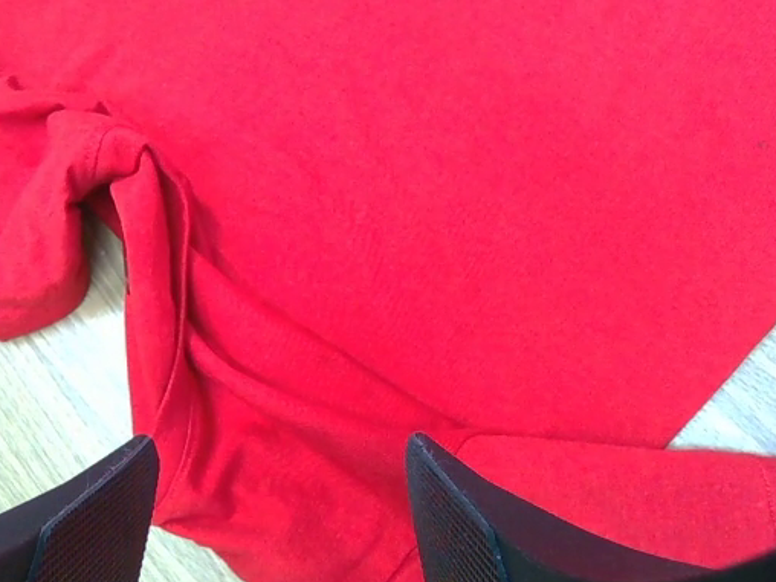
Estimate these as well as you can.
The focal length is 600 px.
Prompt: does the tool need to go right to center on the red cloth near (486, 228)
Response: Yes.

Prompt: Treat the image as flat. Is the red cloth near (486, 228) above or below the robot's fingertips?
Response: Above.

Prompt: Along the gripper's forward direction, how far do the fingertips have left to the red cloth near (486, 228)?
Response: 5.0 inches.

